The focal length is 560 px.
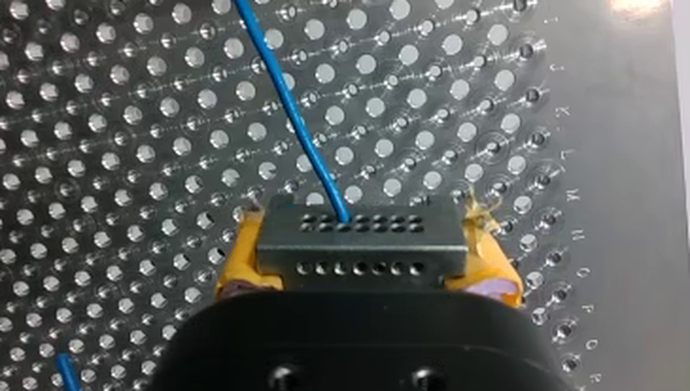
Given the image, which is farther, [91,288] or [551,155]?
[91,288]

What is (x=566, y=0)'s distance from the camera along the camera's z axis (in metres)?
0.24

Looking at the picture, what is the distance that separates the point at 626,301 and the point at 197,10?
252 mm

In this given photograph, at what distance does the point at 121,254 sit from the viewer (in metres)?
0.32

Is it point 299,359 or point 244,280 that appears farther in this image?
point 244,280

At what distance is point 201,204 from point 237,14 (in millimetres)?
98

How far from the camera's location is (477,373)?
7.3 cm

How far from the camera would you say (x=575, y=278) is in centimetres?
28.0

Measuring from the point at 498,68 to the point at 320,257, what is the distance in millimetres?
168

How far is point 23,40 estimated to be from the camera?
0.29 m

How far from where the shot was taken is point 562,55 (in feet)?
0.82

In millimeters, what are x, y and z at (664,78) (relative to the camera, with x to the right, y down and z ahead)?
(141, -52, 248)

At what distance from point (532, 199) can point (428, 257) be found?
166 mm

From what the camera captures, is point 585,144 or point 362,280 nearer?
point 362,280

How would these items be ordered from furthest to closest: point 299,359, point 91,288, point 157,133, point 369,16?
point 91,288, point 157,133, point 369,16, point 299,359

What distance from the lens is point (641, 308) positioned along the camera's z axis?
0.916 feet

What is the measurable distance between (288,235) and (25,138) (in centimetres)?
23.7

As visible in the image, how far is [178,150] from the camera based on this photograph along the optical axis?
0.29 metres

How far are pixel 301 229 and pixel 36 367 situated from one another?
295mm

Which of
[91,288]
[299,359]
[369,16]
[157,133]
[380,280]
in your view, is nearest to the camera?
[299,359]

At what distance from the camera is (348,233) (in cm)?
12.8

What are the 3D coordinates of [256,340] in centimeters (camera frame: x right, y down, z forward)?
(-1.2, 2.0, 7.9)

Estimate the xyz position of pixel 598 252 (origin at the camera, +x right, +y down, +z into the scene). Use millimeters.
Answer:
(124, 28, 274)
